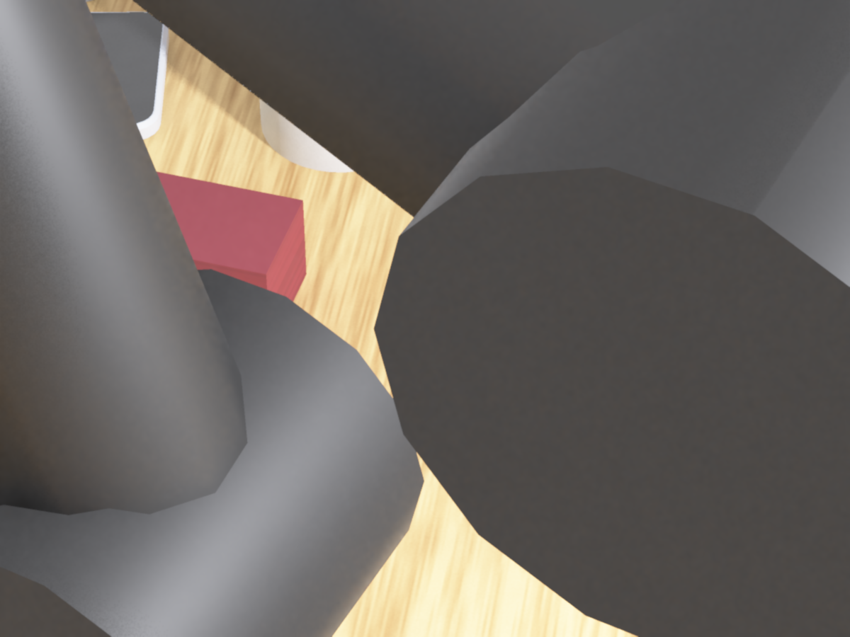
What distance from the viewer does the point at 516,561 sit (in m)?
0.42

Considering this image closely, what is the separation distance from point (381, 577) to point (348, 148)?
15.61 inches

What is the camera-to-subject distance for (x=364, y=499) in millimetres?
636

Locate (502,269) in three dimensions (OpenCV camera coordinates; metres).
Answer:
(0.011, -0.007, 0.380)

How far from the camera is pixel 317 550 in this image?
0.62m

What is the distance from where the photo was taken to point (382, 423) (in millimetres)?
642

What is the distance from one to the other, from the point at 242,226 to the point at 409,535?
0.412ft

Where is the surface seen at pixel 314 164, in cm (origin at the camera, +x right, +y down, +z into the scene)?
(-4.0, -5.6, 94.0)

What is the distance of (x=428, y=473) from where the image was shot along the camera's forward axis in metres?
0.83

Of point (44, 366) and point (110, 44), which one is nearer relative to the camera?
point (44, 366)

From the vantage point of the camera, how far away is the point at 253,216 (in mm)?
872

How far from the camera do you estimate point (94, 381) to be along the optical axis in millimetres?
573

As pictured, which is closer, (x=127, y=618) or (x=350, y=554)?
(x=127, y=618)

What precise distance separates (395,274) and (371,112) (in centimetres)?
3.1

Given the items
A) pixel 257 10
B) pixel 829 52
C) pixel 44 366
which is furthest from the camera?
pixel 44 366

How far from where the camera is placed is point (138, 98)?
37.71 inches

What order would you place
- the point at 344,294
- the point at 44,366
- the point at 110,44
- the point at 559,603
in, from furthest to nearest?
the point at 110,44
the point at 344,294
the point at 559,603
the point at 44,366

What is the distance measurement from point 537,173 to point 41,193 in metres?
0.21

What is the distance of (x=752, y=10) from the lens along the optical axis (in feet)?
1.25

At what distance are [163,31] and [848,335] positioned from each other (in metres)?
0.66

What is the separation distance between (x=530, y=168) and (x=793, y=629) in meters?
0.09

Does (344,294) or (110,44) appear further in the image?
(110,44)

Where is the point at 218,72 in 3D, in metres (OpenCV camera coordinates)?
(-0.078, -0.093, 0.982)
